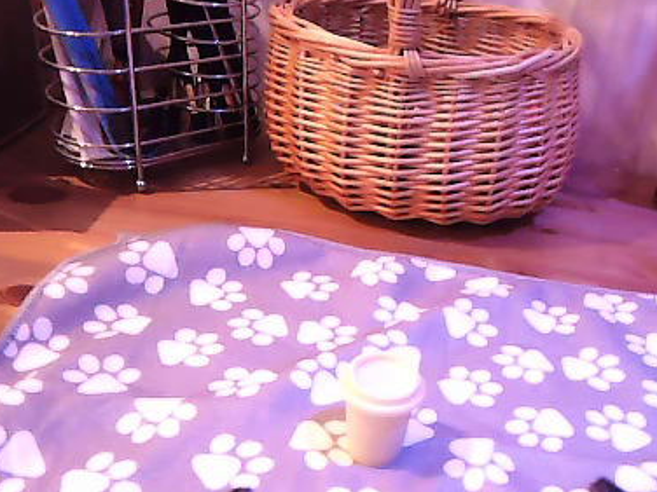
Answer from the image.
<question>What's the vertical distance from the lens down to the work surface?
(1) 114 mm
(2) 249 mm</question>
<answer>(2)</answer>
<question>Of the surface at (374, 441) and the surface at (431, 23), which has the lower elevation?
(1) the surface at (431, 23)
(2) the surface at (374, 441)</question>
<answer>(2)</answer>
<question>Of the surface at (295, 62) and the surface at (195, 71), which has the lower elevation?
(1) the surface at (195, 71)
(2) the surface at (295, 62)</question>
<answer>(1)</answer>
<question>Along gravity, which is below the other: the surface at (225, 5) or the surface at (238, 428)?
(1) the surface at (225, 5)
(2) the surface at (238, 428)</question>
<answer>(2)</answer>
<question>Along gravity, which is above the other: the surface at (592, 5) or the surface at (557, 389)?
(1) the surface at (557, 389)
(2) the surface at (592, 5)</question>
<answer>(2)</answer>
